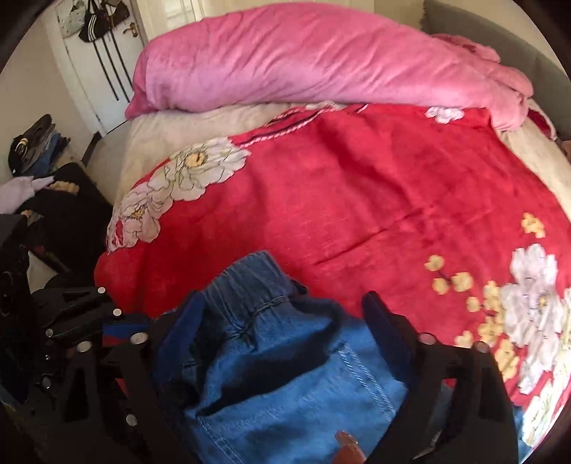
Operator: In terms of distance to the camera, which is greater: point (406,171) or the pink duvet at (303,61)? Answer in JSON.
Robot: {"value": "pink duvet at (303,61)"}
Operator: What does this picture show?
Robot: It shows a black robotic gripper near some crumpled blue jeans on a bed with a red floral cover and a pink bundle of bedding.
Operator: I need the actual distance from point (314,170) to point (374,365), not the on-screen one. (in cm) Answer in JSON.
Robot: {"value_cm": 19.6}
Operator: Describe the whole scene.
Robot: A bed is covered with a red floral bedspread, with a rolled or folded pink cover lying across it. A pair of blue jeans is bunched up on the near side, with black gripper parts in front of it. In the background there are bags hanging on a white door and a pile of dark items beside the bed.
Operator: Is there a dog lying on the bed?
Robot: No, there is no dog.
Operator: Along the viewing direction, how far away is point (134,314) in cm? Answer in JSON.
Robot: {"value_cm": 12.7}
